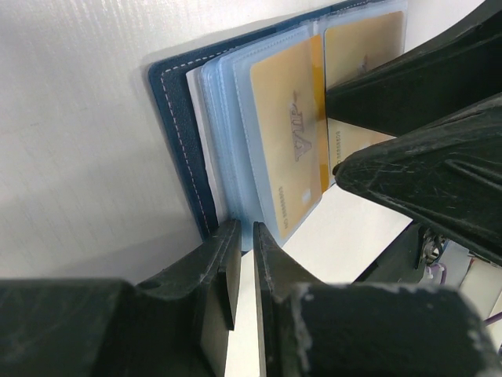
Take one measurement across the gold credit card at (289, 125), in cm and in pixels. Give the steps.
Real size ≈ 8.9 cm
Edge pixels: (285, 50), (295, 227)
Size in the image = √((295 − 285)² + (227 − 50)²) = 177 px
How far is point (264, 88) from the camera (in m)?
0.123
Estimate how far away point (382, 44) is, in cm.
17.3
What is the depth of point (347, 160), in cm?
11.4
